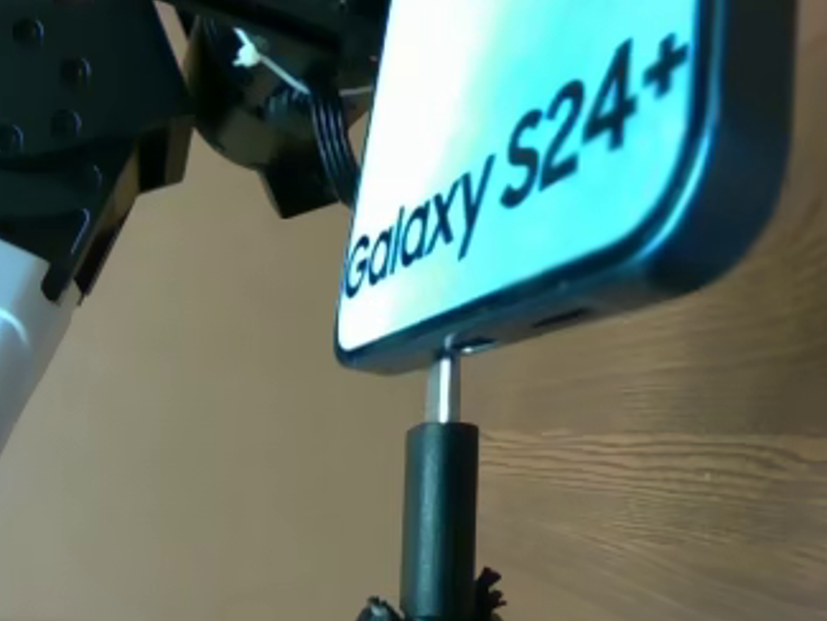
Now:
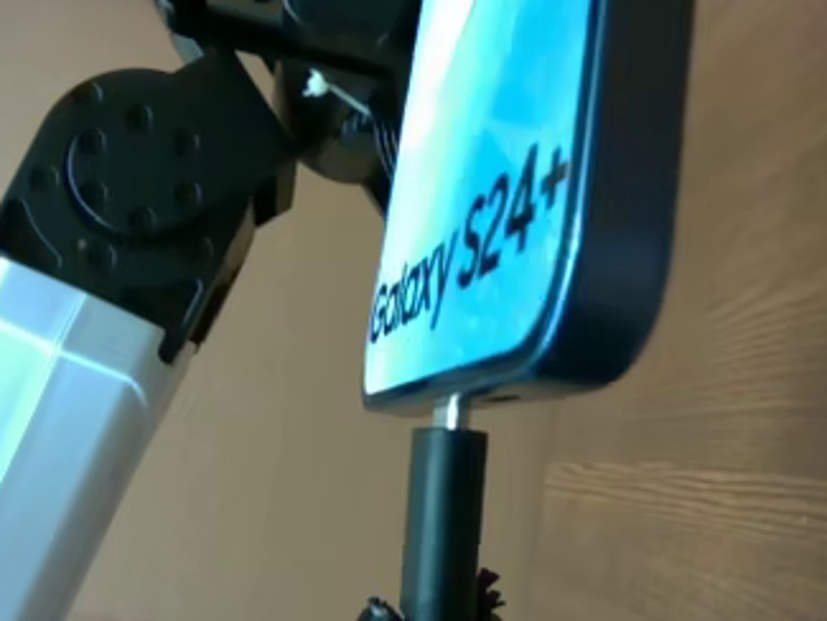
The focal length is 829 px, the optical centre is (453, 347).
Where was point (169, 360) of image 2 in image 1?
[53, 298]
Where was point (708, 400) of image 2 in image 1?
[609, 364]
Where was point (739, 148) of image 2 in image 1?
hidden
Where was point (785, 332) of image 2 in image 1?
hidden
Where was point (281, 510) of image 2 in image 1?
[167, 494]
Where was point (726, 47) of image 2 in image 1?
hidden
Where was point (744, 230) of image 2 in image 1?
hidden
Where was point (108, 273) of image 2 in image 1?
out of view
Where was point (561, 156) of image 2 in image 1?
moved
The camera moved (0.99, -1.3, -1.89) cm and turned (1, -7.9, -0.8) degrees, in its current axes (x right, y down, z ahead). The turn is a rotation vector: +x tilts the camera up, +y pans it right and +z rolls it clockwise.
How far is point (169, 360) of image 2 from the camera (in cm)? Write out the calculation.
Match in image 1: (53, 298)
Lens distortion: small
With the camera's turn undone = (53, 298) rotated by (-1, 7.9, 0.8) degrees = (187, 310)
Parallax in y = 310 - 360 = -50 px
Pixels from centre = 310 - 347 = -37 px
Depth = (focal length · move down - pixels from centre · move ahead) / parallax = (829 · (-1.3) - (-37) · (-1.89)) / (-50) = (-1077.7 - 69.93) / (-50) = -1147.63 / (-50) = 23.0 cm
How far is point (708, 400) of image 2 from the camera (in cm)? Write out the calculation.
Match in image 1: (609, 364)
Lens distortion: small
With the camera's turn undone = (609, 364) rotated by (-1, 7.9, 0.8) degrees = (731, 382)
Parallax in x = 731 - 708 = 23 px
Pixels from centre = 731 - 453 = 278 px
Depth = (focal length · move right - pixels from centre · move ahead) / parallax = (829 · 0.99 - 278 · (-1.89)) / 23 = (820.71 - (-525.42)) / 23 = 1346.13 / 23 = 58.5 cm
